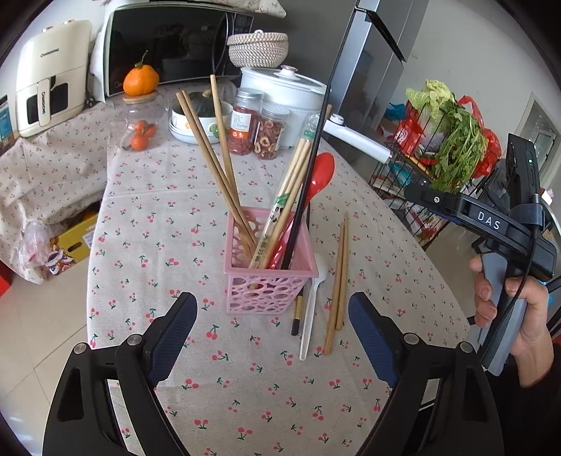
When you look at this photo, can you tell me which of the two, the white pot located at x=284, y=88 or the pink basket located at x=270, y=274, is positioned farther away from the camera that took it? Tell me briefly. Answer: It's the white pot.
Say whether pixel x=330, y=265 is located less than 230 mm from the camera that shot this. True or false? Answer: false
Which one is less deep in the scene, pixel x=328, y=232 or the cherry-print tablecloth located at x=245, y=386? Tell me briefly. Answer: Closer: the cherry-print tablecloth located at x=245, y=386
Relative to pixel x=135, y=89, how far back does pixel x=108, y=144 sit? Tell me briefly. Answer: 103 mm behind.
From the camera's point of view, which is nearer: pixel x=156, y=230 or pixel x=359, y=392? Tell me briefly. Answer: Pixel x=359, y=392 is in front.
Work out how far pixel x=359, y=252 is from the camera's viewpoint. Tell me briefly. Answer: The camera is 348 mm from pixel x=359, y=252.
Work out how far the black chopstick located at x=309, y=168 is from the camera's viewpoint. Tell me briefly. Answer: Its depth is about 193 mm.
